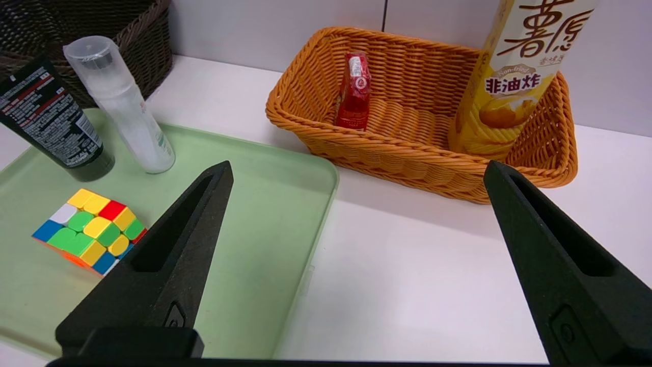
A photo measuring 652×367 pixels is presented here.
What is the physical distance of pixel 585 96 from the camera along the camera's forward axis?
41.8cm

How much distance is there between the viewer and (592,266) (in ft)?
0.265

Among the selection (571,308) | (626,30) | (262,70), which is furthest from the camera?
(262,70)

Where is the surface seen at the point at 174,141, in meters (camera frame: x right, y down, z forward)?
(-0.201, -0.060, 0.431)

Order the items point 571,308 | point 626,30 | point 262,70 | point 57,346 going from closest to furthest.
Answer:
point 571,308 → point 57,346 → point 626,30 → point 262,70

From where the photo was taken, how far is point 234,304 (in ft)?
0.986

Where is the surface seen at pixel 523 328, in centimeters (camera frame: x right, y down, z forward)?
(17.3, 12.4, 29.1)

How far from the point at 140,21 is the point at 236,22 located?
0.125 metres

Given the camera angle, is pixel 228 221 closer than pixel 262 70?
Yes

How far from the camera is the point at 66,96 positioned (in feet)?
1.114

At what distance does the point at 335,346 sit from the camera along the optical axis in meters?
0.279

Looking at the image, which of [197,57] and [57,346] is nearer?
[57,346]

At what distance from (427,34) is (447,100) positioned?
0.280 ft

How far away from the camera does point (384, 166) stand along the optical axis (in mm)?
359

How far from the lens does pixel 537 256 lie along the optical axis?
8.9 cm

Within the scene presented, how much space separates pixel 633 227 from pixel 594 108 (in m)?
0.162

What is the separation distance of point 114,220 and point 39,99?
0.154 meters

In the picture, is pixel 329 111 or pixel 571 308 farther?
pixel 329 111

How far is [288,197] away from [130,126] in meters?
0.176

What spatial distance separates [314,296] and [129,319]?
0.828 ft

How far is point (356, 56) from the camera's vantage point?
0.342 m

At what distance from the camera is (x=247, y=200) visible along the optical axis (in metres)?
0.374

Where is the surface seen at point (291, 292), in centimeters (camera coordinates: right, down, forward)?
(-3.5, 9.7, 30.7)
